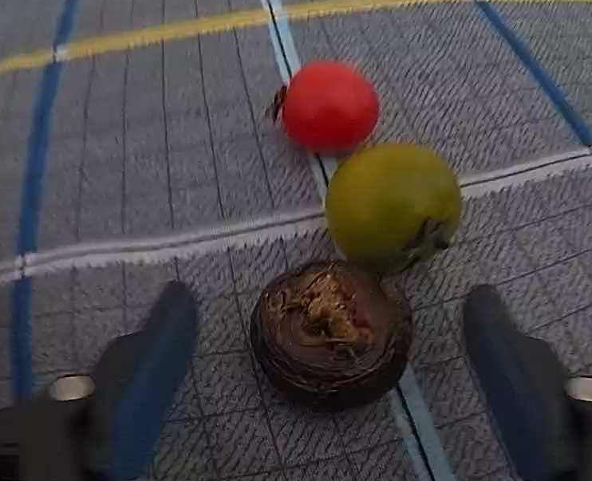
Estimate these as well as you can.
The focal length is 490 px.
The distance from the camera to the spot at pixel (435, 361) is 13 centimeters.
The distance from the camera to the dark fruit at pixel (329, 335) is 11 centimeters.
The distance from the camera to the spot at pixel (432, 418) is 12 centimeters.
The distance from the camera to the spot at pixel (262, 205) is 16 centimeters.
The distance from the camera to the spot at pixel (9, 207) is 16 centimeters.
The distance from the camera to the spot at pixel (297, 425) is 12 centimeters.
